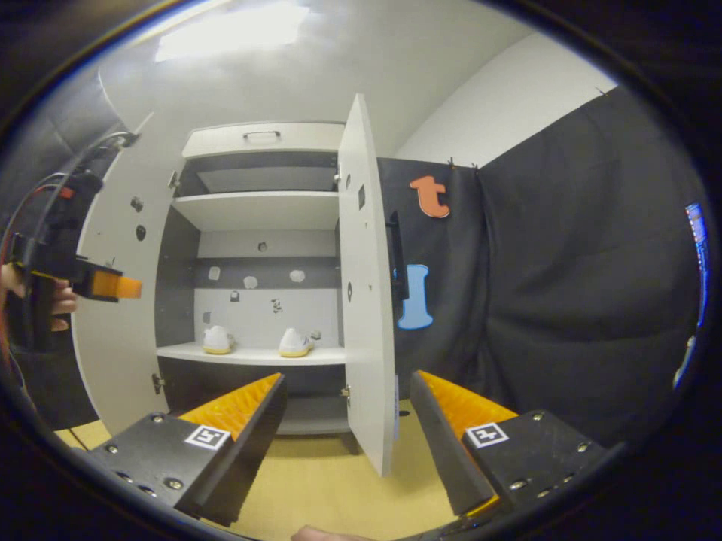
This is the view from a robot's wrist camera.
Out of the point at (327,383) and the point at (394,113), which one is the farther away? My answer is the point at (394,113).
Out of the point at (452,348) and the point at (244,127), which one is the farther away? My answer is the point at (452,348).
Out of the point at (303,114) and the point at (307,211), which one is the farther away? My answer is the point at (303,114).
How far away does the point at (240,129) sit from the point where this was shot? It's 57.8 cm away.
